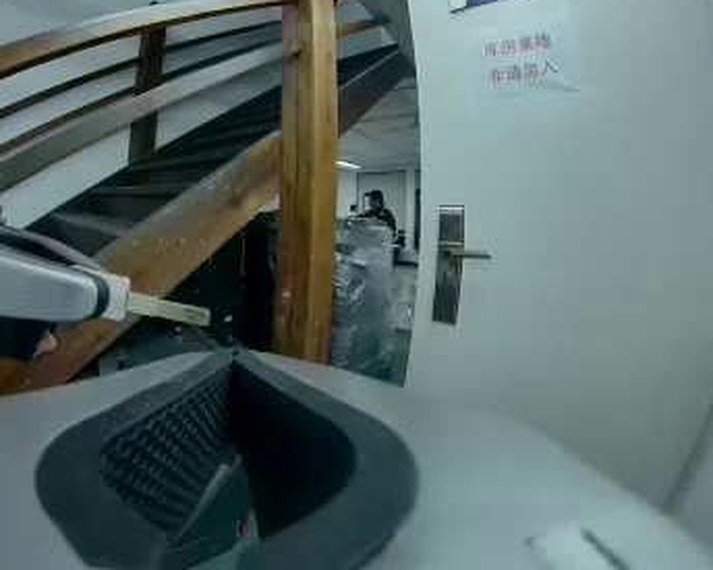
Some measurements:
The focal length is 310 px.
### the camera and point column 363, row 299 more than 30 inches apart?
yep

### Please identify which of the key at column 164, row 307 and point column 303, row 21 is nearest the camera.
key at column 164, row 307

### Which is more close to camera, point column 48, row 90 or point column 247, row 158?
point column 247, row 158

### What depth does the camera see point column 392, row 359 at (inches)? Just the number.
84.5

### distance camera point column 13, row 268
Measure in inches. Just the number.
3.4

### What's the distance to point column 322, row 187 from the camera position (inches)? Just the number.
40.6

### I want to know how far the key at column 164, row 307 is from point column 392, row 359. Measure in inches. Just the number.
82.0

